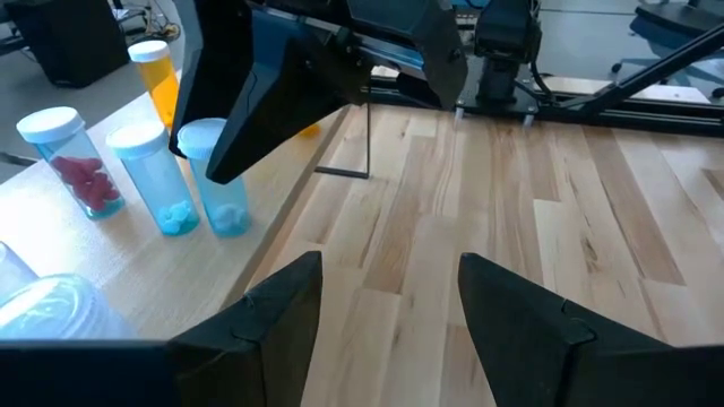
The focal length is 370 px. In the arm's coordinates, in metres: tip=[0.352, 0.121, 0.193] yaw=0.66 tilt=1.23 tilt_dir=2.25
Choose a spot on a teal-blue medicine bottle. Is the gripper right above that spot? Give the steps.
Teal-blue medicine bottle: pixel (137, 141)
Spot straight below the gripper: below the picture
Error right in the picture ≈ -0.116 m
Error up in the picture ≈ 0.076 m
Picture right, in the arm's axes = (cos(yaw), sin(yaw)) = (cos(0.66), sin(0.66)) = (0.790, 0.613)
Picture up, in the arm's axes = (-sin(yaw), cos(yaw)) = (-0.613, 0.790)
Move = error right × picture right + error up × picture up = -0.116 × (0.790, 0.613) + 0.076 × (-0.613, 0.790) = (-0.138, -0.011) m
New position = tip + move = (0.352, 0.121) + (-0.138, -0.011) = (0.214, 0.110) m
Length of the move = √((-0.138)² + (-0.011)²) = 0.138 m
Lined up (within 0.02 m)? 0.138 ≥ 0.02, so no
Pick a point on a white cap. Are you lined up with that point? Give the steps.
White cap: pixel (53, 123)
Spot straight below the gripper: below the picture
Error right in the picture ≈ -0.168 m
Error up in the picture ≈ 0.095 m
Picture right, in the arm's axes = (cos(yaw), sin(yaw)) = (cos(0.66), sin(0.66)) = (0.790, 0.613)
Picture up, in the arm's axes = (-sin(yaw), cos(yaw)) = (-0.613, 0.790)
Move = error right × picture right + error up × picture up = -0.168 × (0.790, 0.613) + 0.095 × (-0.613, 0.790) = (-0.191, -0.028) m
New position = tip + move = (0.352, 0.121) + (-0.191, -0.028) = (0.161, 0.093) m
Length of the move = √((-0.191)² + (-0.028)²) = 0.193 m
Lined up (within 0.02 m)? 0.193 ≥ 0.02, so no
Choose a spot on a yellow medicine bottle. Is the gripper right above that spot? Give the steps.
Yellow medicine bottle: pixel (149, 52)
Spot straight below the gripper: below the picture
Error right in the picture ≈ -0.165 m
Error up in the picture ≈ 0.198 m
Picture right, in the arm's axes = (cos(yaw), sin(yaw)) = (cos(0.66), sin(0.66)) = (0.790, 0.613)
Picture up, in the arm's axes = (-sin(yaw), cos(yaw)) = (-0.613, 0.790)
Move = error right × picture right + error up × picture up = -0.165 × (0.790, 0.613) + 0.198 × (-0.613, 0.790) = (-0.252, 0.055) m
New position = tip + move = (0.352, 0.121) + (-0.252, 0.055) = (0.100, 0.176) m
Length of the move = √((-0.252)² + 0.055²) = 0.258 m
Lined up (within 0.02 m)? 0.258 ≥ 0.02, so no
